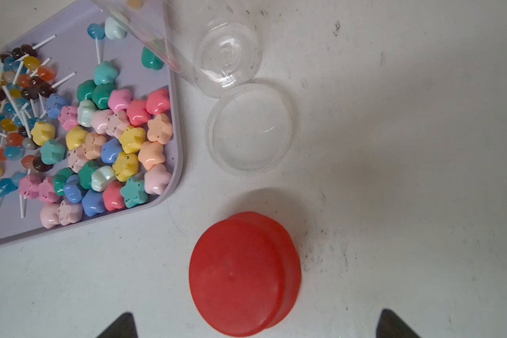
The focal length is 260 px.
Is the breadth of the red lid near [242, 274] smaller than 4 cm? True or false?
false

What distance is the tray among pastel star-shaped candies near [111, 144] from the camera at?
Somewhere near 23.2 cm.

